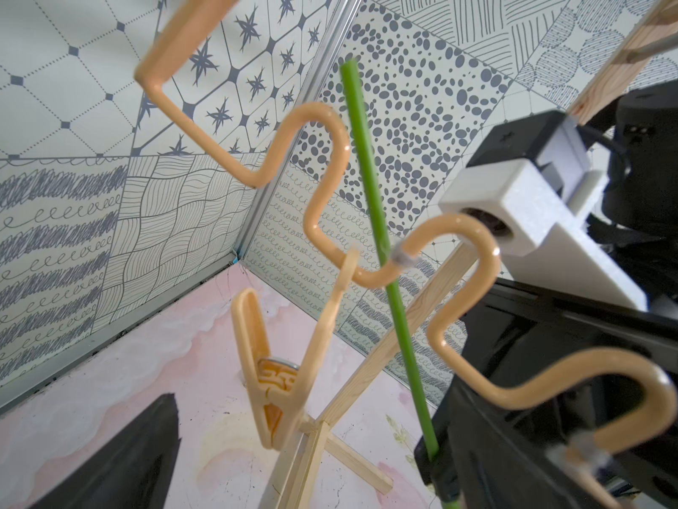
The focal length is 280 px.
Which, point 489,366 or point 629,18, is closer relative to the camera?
point 489,366

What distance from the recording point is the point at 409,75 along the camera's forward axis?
57.2 centimetres

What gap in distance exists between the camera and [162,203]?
38.6cm

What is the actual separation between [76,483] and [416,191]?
25.21 inches

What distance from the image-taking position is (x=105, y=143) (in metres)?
0.261

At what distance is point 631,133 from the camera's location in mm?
154

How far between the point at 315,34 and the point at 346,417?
2.202ft

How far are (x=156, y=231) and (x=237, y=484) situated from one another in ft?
1.120

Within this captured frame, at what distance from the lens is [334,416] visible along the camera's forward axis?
0.437 meters

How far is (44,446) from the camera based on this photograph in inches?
10.95

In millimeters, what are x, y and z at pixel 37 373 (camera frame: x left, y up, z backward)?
(373, -138, -323)

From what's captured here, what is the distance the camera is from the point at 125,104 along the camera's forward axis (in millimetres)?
259

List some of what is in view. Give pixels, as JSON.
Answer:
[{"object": "pale clothespin", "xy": [280, 374]}]

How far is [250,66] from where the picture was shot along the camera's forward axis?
1.326 feet

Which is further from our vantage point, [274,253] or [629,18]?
[274,253]

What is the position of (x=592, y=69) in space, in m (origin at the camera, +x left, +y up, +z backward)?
(-0.421, 0.291, -0.510)

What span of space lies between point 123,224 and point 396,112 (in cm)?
52.5

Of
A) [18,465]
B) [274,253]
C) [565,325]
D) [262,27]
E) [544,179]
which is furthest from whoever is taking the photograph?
[274,253]
